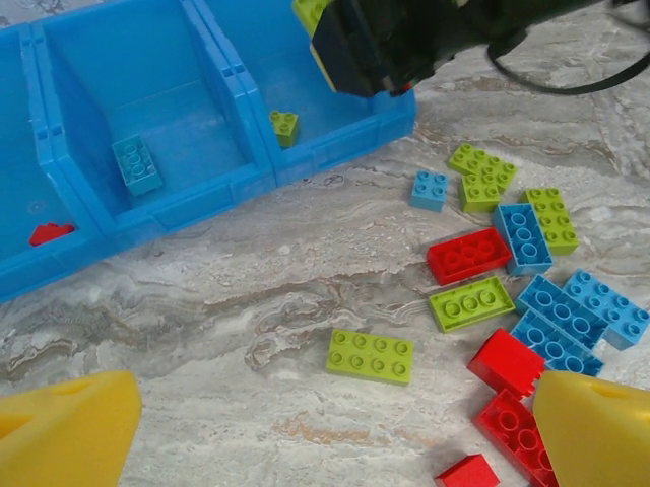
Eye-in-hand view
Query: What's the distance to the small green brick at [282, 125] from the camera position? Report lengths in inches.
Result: 16.7 inches
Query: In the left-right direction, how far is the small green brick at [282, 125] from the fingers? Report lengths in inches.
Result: left 2.2 inches
